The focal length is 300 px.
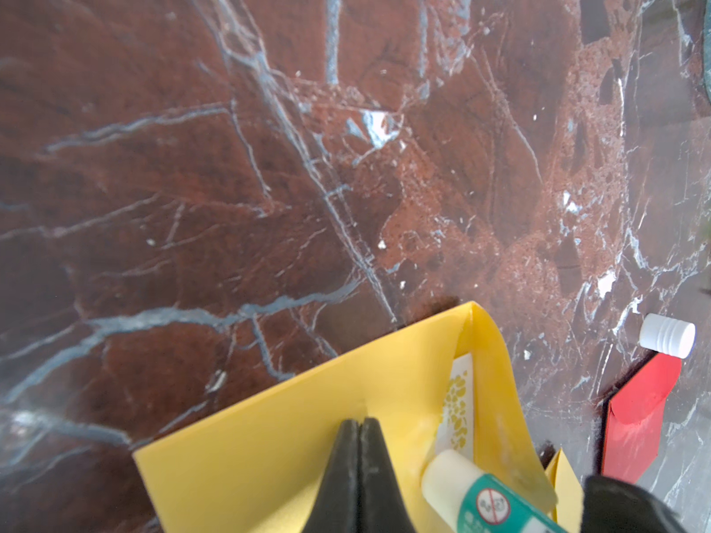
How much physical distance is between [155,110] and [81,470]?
7.5 centimetres

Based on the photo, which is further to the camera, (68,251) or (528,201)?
(528,201)

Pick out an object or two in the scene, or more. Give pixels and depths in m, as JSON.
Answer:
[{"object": "white cap", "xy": [668, 334], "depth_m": 0.200}, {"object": "white patterned card", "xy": [457, 406], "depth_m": 0.121}, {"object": "glue stick", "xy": [480, 493], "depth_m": 0.100}, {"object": "yellow envelope", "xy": [280, 452], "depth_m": 0.087}]

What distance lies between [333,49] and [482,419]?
0.136 m

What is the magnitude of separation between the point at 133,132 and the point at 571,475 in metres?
0.260

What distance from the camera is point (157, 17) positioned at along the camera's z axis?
0.061 metres

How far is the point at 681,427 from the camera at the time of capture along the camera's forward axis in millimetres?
308

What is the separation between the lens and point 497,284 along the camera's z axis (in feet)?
0.412

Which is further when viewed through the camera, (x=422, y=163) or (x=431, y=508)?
(x=431, y=508)

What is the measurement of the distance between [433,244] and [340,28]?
0.066 metres

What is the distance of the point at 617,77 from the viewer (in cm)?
14.9

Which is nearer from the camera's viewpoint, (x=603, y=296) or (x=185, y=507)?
(x=185, y=507)

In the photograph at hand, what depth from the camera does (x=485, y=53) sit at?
0.342 feet

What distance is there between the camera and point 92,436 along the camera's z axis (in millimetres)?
66

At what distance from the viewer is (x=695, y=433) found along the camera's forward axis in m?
0.341

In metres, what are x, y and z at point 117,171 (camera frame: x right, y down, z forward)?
(-0.049, -0.018, 0.062)

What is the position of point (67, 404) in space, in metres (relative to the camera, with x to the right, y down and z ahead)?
(-0.060, 0.027, 0.063)

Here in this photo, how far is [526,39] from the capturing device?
113mm
